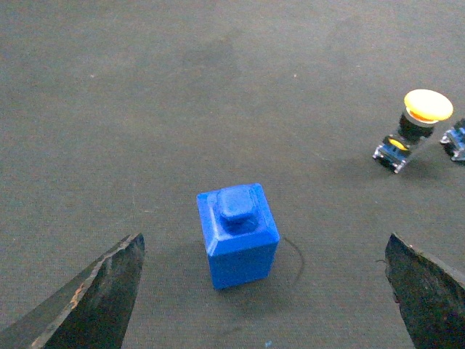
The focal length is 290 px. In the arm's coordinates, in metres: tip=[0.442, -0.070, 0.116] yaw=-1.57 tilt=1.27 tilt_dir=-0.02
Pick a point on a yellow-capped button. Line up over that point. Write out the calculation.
Yellow-capped button: pixel (426, 105)
Spot straight below the gripper: (247, 347)
Gap right in the picture ≈ 0.161 m
Gap up in the picture ≈ 0.168 m
Picture right, in the arm's axes = (cos(yaw), sin(yaw)) = (cos(-1.57), sin(-1.57)) = (0.001, -1.000)
Picture up, in the arm's axes = (-sin(yaw), cos(yaw)) = (1.000, 0.001)
Move = gap right × picture right + gap up × picture up = 0.161 × (0.001, -1.000) + 0.168 × (1.000, 0.001) = (0.168, -0.161) m
Goal = tip + move = (0.442, -0.070) + (0.168, -0.161) = (0.610, -0.231) m
Distance to move = √(0.168² + (-0.161)²) = 0.233 m
Lined up before moving (within 0.02 m)? 0.233 ≥ 0.02, so no
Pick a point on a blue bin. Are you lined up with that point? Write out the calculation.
Blue bin: pixel (241, 235)
Spot straight below the gripper: (247, 347)
Gap right in the picture ≈ -0.005 m
Gap up in the picture ≈ 0.044 m
Picture right, in the arm's axes = (cos(yaw), sin(yaw)) = (cos(-1.57), sin(-1.57)) = (0.001, -1.000)
Picture up, in the arm's axes = (-sin(yaw), cos(yaw)) = (1.000, 0.001)
Move = gap right × picture right + gap up × picture up = -0.005 × (0.001, -1.000) + 0.044 × (1.000, 0.001) = (0.044, 0.005) m
Goal = tip + move = (0.442, -0.070) + (0.044, 0.005) = (0.486, -0.065) m
Distance to move = √(0.044² + 0.005²) = 0.044 m
Lined up (within 0.02 m)? 0.044 ≥ 0.02, so no
